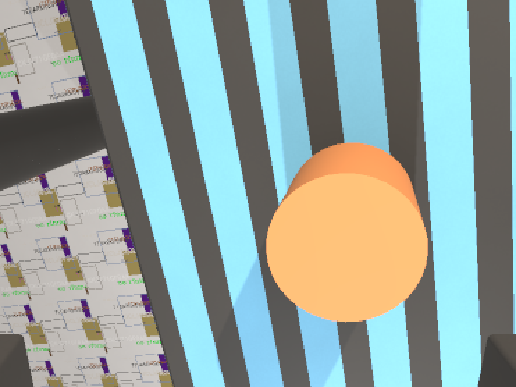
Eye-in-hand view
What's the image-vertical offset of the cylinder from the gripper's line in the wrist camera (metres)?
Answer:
0.011 m up
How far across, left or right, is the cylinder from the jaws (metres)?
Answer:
0.026 m right
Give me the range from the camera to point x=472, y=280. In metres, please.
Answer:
approximately 0.191 m
